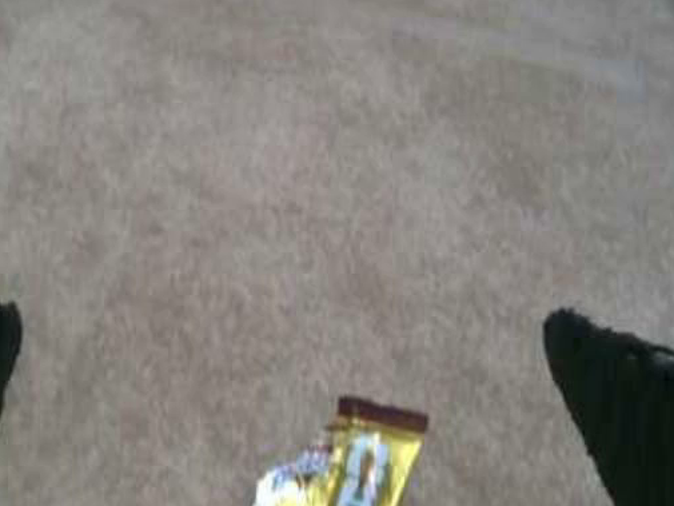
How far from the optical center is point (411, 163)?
58.1cm

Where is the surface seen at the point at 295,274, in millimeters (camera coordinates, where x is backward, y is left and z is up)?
(-462, 30, -12)

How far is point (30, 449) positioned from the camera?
1.090 ft

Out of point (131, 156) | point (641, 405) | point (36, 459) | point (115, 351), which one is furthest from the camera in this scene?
point (131, 156)

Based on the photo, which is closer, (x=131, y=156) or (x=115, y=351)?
(x=115, y=351)

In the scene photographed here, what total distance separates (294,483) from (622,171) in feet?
1.380

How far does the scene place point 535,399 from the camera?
16.38 inches

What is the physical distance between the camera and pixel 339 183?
545 mm

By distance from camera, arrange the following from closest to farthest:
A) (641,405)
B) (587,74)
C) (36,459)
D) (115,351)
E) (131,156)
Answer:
(641,405)
(36,459)
(115,351)
(131,156)
(587,74)

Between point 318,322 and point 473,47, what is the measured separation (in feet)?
1.345

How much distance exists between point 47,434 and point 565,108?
21.29 inches

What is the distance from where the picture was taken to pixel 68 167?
0.509 metres

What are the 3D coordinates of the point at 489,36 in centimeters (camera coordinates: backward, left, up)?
(-77.7, -16.4, 17.8)

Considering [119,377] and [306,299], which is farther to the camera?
[306,299]

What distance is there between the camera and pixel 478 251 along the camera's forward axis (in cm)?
50.9

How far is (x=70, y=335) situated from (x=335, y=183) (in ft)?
0.788

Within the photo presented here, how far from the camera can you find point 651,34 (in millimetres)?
837

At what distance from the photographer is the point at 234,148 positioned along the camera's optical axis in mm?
559

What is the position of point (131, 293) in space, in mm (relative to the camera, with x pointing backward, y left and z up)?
(-425, 139, -20)

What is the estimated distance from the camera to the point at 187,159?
540 millimetres

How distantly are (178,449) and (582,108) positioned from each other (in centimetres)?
50.2

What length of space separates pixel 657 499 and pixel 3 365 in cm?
10.7
